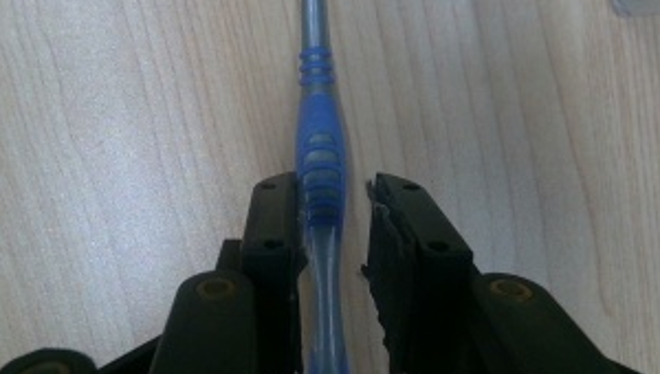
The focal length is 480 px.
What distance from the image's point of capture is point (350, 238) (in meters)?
0.138

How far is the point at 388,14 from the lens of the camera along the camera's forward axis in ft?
0.428

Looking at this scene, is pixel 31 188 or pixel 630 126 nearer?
pixel 31 188

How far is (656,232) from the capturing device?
0.151m

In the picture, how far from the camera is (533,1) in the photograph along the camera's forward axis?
0.135 metres

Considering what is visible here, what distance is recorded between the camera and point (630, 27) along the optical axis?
140 millimetres

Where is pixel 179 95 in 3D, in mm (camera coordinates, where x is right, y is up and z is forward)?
(-41, 25, 126)

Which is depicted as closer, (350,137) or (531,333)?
(531,333)

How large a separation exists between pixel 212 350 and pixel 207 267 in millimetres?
78

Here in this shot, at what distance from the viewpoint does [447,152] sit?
0.139 metres

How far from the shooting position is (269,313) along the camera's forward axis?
0.077 metres

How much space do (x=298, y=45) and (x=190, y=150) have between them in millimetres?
41

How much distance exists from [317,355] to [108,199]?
70mm

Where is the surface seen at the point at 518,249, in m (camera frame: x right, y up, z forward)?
(0.055, -0.019, 0.146)

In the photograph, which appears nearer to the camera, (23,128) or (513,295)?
(513,295)

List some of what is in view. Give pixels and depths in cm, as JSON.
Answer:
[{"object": "blue toothbrush", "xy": [322, 150], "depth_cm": 11.4}]

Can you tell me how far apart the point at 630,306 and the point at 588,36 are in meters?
0.082

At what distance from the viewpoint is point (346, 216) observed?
138 mm
